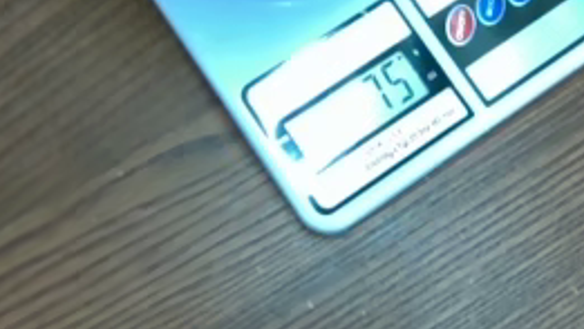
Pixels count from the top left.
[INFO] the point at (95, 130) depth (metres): 0.290
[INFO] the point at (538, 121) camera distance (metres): 0.277
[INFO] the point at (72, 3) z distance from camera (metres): 0.303
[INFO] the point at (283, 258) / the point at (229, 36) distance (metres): 0.084
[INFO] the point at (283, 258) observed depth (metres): 0.273
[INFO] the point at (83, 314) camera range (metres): 0.274
